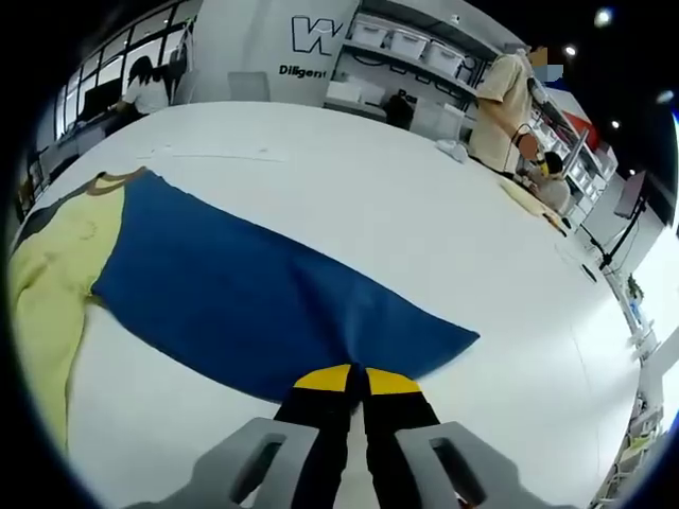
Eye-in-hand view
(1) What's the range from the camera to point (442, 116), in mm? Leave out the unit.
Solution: 1450
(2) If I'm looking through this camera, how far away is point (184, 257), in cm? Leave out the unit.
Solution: 13.7
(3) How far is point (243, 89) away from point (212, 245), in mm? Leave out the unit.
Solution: 1872
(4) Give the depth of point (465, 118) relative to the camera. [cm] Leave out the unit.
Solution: 157.6
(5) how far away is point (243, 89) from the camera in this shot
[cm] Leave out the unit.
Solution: 119.1
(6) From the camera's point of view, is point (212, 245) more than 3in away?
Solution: yes
